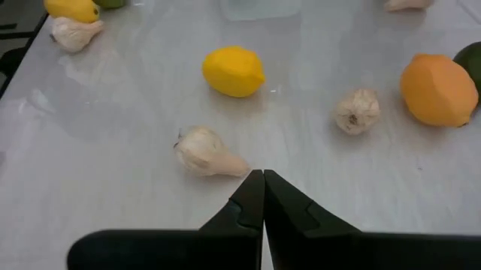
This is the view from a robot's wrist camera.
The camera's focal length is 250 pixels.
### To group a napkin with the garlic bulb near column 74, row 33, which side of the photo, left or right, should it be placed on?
Left

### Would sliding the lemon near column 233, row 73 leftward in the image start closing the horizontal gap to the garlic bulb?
Yes

